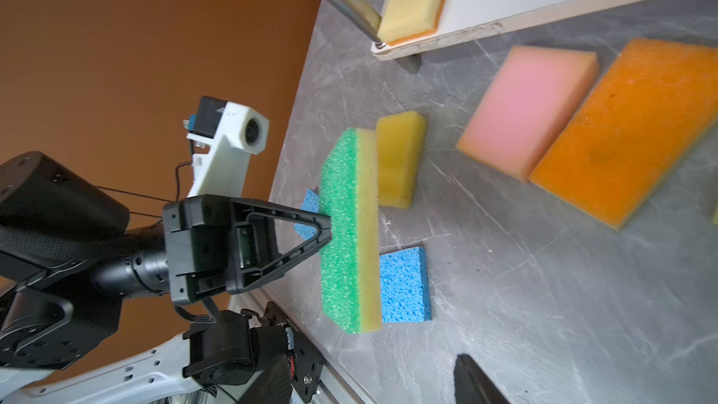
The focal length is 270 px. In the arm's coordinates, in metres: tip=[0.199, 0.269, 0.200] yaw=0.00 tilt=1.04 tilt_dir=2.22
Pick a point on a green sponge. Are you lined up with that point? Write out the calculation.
Green sponge: at (352, 306)
Where the gripper would land if lowered straight down: (530, 329)
Offset right in the image ≈ -0.047 m
Offset up in the image ≈ 0.019 m
Image right, in the arm's axes = (cos(yaw), sin(yaw)) = (cos(0.00), sin(0.00)) = (1.000, 0.000)
Image up, in the arm's axes = (-sin(yaw), cos(yaw)) = (0.000, 1.000)
Move = offset right × image right + offset up × image up = -0.047 × (1.000, 0.000) + 0.019 × (0.000, 1.000) = (-0.047, 0.019) m
Goal = tip + move = (0.199, 0.269) + (-0.047, 0.019) = (0.152, 0.288) m
Length of the move = √((-0.047)² + 0.019²) = 0.051 m
Lined up (within 0.02 m)? 0.051 ≥ 0.02, so no
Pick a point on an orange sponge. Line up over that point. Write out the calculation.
Orange sponge: at (669, 86)
Where the gripper would land if lowered straight down: (530, 329)
Offset right in the image ≈ 0.112 m
Offset up in the image ≈ 0.148 m
Image right, in the arm's axes = (cos(yaw), sin(yaw)) = (cos(0.00), sin(0.00)) = (1.000, 0.000)
Image up, in the arm's axes = (-sin(yaw), cos(yaw)) = (0.000, 1.000)
Move = offset right × image right + offset up × image up = 0.112 × (1.000, 0.000) + 0.148 × (0.000, 1.000) = (0.112, 0.148) m
Goal = tip + move = (0.199, 0.269) + (0.112, 0.148) = (0.311, 0.417) m
Length of the move = √(0.112² + 0.148²) = 0.186 m
Lined up before moving (within 0.02 m)? 0.186 ≥ 0.02, so no
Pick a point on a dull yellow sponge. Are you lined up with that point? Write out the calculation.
Dull yellow sponge: at (399, 131)
Where the gripper would land if lowered straight down: (530, 329)
Offset right in the image ≈ -0.108 m
Offset up in the image ≈ 0.215 m
Image right, in the arm's axes = (cos(yaw), sin(yaw)) = (cos(0.00), sin(0.00)) = (1.000, 0.000)
Image up, in the arm's axes = (-sin(yaw), cos(yaw)) = (0.000, 1.000)
Move = offset right × image right + offset up × image up = -0.108 × (1.000, 0.000) + 0.215 × (0.000, 1.000) = (-0.108, 0.215) m
Goal = tip + move = (0.199, 0.269) + (-0.108, 0.215) = (0.091, 0.484) m
Length of the move = √((-0.108)² + 0.215²) = 0.241 m
Lined up (within 0.02 m)? 0.241 ≥ 0.02, so no
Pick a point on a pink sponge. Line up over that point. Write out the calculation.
Pink sponge: at (542, 83)
Where the gripper would land if lowered straight down: (530, 329)
Offset right in the image ≈ 0.047 m
Offset up in the image ≈ 0.185 m
Image right, in the arm's axes = (cos(yaw), sin(yaw)) = (cos(0.00), sin(0.00)) = (1.000, 0.000)
Image up, in the arm's axes = (-sin(yaw), cos(yaw)) = (0.000, 1.000)
Move = offset right × image right + offset up × image up = 0.047 × (1.000, 0.000) + 0.185 × (0.000, 1.000) = (0.047, 0.185) m
Goal = tip + move = (0.199, 0.269) + (0.047, 0.185) = (0.246, 0.454) m
Length of the move = √(0.047² + 0.185²) = 0.191 m
Lined up before moving (within 0.02 m)? 0.191 ≥ 0.02, so no
